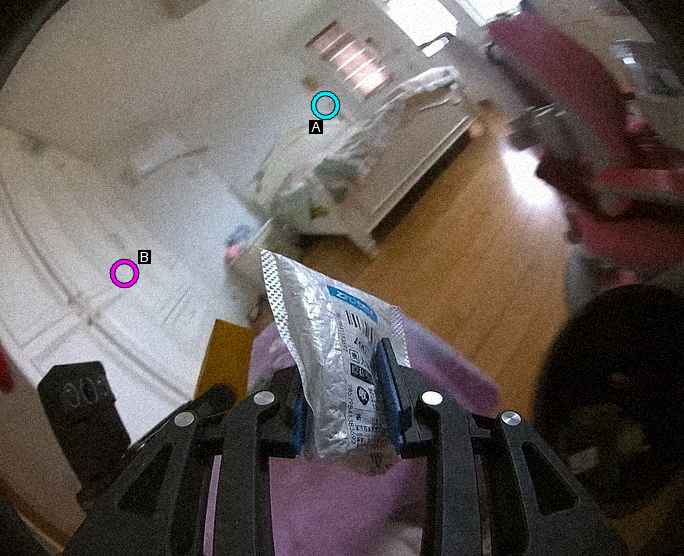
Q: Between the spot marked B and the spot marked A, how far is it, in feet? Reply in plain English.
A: They're about 12.4 ft apart.
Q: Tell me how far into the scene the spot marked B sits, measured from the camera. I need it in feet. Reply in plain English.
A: The camera is 3.7 ft from the spot marked B.
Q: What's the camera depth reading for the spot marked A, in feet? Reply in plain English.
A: 11.4 ft or so.
